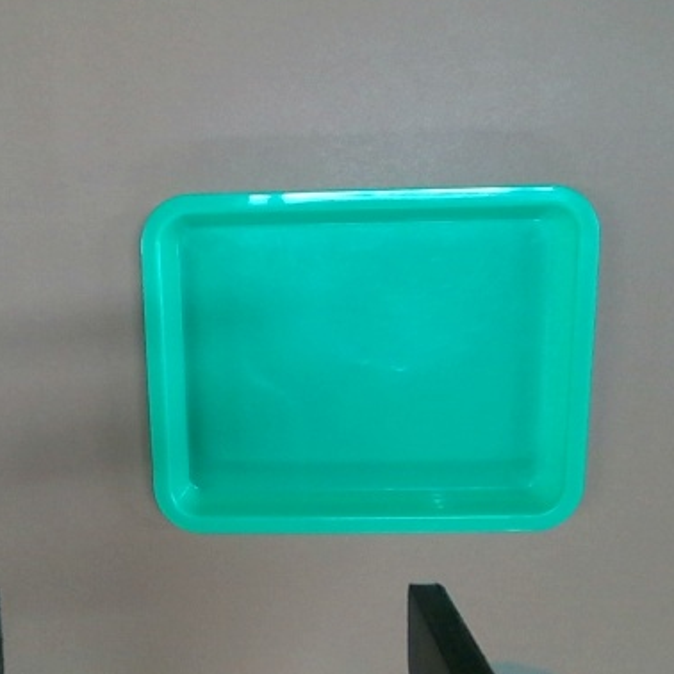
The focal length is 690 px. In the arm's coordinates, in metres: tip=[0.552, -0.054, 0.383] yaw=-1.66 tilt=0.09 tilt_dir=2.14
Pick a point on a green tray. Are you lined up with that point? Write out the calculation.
Green tray: at (159, 364)
Where the gripper would land: (266, 339)
Offset right in the image: about -0.080 m
Offset up in the image: about -0.015 m
Image right, in the arm's axes = (cos(yaw), sin(yaw)) = (cos(-1.66), sin(-1.66)) = (-0.089, -0.996)
Image up, in the arm's axes = (-sin(yaw), cos(yaw)) = (0.996, -0.089)
Move = offset right * image right + offset up * image up = -0.080 * (-0.089, -0.996) + (-0.015) * (0.996, -0.089) = (-0.008, 0.081) m
New position = tip + move = (0.552, -0.054) + (-0.008, 0.081) = (0.544, 0.027) m
Length of the move = sqrt((-0.008)^2 + 0.081^2) = 0.081 m
Lined up (within 0.02 m)? 0.081 >= 0.02, so no
